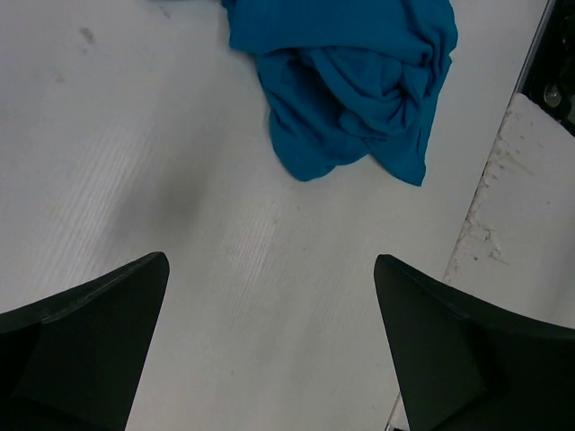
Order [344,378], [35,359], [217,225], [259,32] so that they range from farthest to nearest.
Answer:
[344,378]
[217,225]
[259,32]
[35,359]

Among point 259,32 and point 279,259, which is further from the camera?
point 279,259

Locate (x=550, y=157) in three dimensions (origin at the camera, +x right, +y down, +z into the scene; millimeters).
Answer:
(329, -79, 429)

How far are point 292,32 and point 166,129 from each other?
0.123m

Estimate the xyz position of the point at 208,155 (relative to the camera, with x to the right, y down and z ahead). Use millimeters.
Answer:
(-63, -55, 293)

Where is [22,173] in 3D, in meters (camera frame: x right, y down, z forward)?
(-0.188, -0.034, 0.250)

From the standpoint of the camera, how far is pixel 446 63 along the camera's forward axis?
0.967ft

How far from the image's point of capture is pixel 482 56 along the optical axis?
380mm

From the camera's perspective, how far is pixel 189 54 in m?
0.281

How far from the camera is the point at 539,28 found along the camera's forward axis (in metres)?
0.404

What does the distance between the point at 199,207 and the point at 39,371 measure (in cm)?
22.7

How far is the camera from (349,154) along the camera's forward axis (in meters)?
0.318

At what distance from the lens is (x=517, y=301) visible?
17.09 inches

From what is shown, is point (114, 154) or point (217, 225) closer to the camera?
point (114, 154)

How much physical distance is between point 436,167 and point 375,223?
0.309ft

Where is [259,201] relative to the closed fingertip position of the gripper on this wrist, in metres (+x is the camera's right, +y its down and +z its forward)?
(-0.016, -0.034, 0.162)

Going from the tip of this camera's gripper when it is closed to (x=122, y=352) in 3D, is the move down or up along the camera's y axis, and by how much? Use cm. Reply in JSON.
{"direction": "down", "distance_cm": 2.4}

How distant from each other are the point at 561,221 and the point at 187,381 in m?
0.484

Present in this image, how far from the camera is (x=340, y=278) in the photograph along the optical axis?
34.6 centimetres

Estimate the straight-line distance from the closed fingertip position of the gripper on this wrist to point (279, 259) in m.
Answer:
0.175

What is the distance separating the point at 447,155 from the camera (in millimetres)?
377

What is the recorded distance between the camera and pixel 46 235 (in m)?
0.259

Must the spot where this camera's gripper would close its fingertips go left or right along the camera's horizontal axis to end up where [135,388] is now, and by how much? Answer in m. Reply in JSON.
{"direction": "left", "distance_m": 0.046}

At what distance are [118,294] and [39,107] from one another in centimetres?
21.8

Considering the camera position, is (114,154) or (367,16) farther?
(114,154)

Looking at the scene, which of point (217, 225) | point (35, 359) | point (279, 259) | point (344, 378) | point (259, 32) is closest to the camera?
point (35, 359)

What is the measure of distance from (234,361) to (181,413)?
63mm
